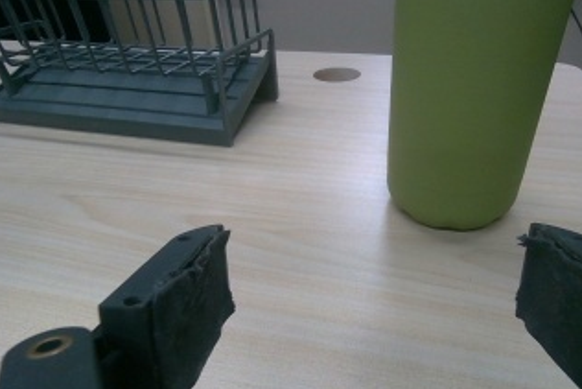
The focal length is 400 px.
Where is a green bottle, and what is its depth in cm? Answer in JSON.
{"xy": [476, 45], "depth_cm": 15.1}
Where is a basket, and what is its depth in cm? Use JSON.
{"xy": [150, 67], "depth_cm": 33.1}
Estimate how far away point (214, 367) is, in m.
0.146
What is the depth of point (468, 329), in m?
0.158
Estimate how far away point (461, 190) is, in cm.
18.9
